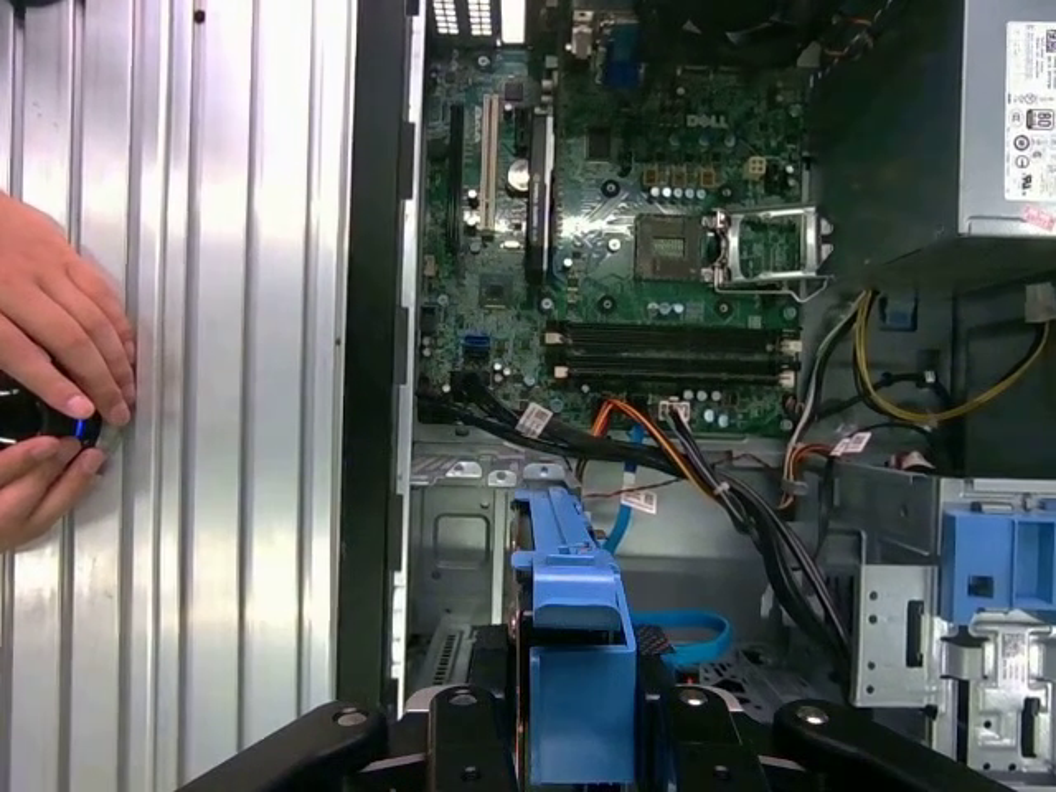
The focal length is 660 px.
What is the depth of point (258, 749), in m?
0.098
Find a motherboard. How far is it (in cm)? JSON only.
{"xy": [588, 172], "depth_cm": 42.2}
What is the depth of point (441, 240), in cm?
41.9
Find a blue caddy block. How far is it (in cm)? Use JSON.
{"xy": [581, 685], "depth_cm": 12.8}
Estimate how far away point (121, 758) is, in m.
0.435
